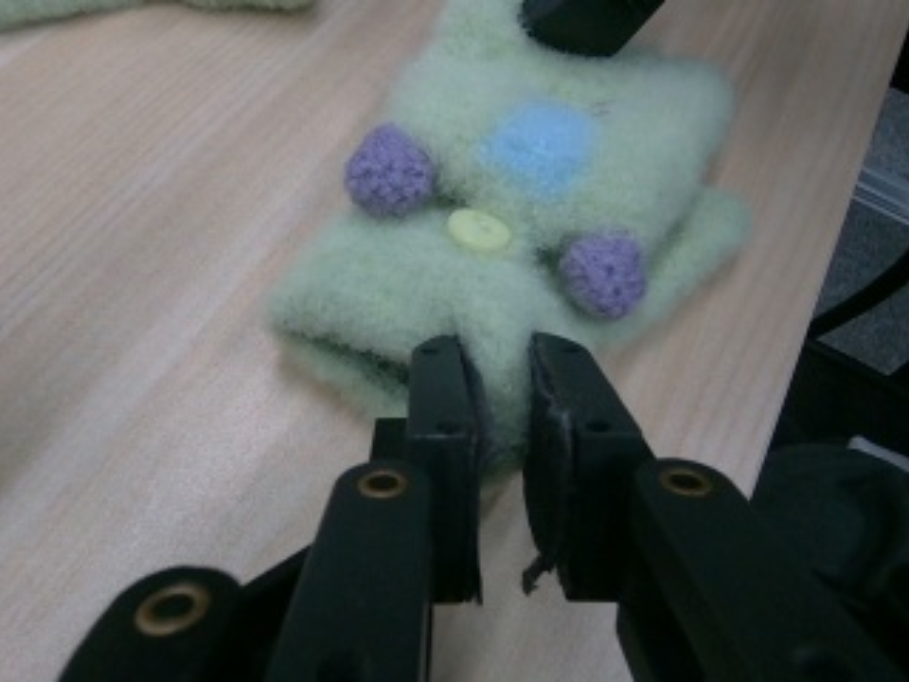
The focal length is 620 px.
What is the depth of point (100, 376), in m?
0.114
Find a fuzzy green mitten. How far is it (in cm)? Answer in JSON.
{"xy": [535, 220], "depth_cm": 11.3}
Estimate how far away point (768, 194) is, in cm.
15.5
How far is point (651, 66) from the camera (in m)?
0.138
